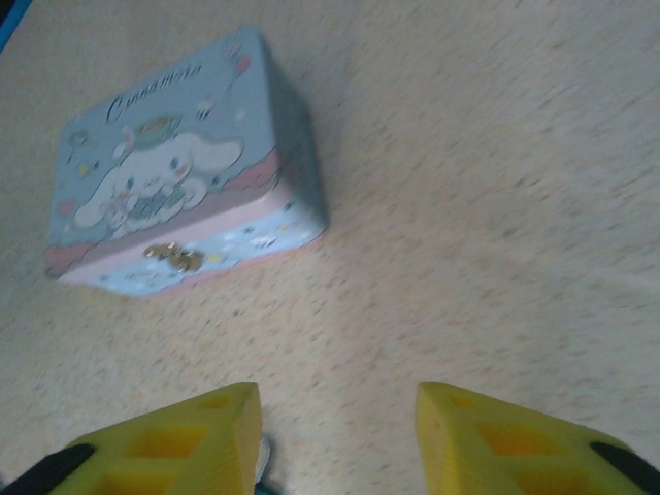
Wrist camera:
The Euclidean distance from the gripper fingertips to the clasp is 18cm.
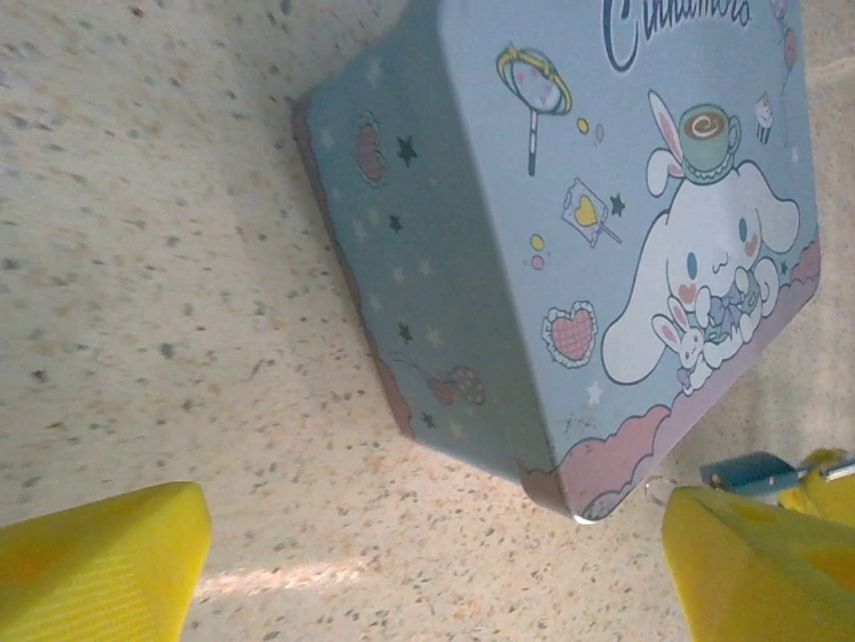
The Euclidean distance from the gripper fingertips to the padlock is 17cm.
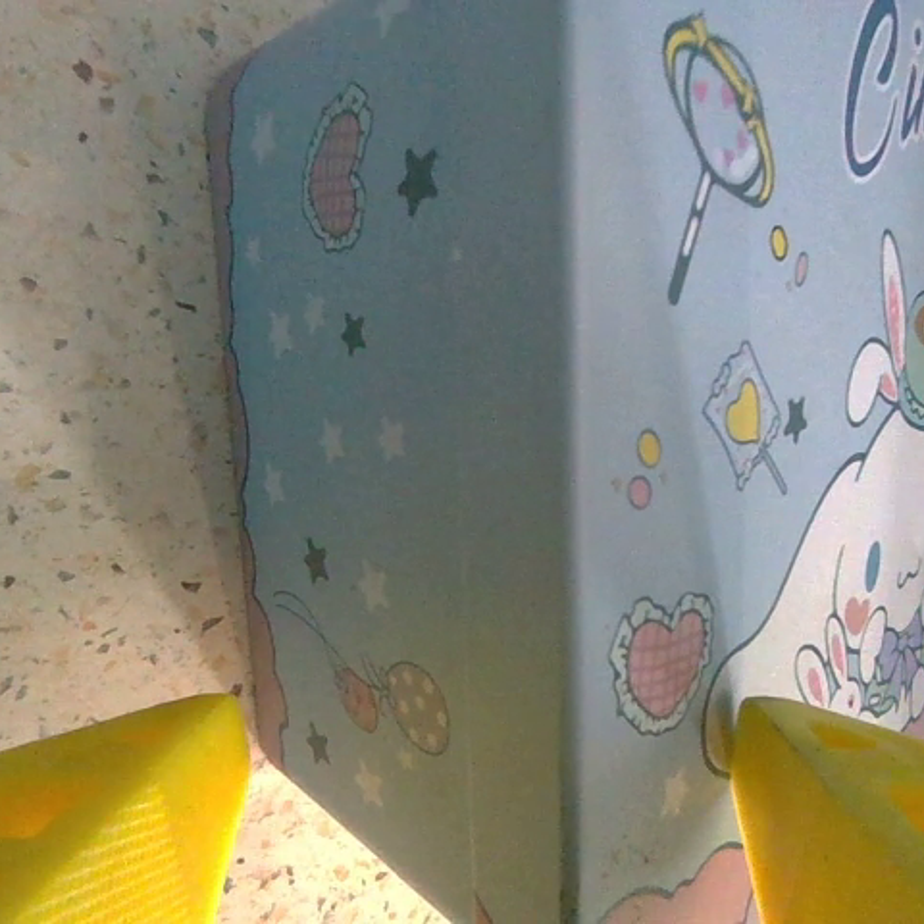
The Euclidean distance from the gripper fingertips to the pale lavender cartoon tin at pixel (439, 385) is 5cm.
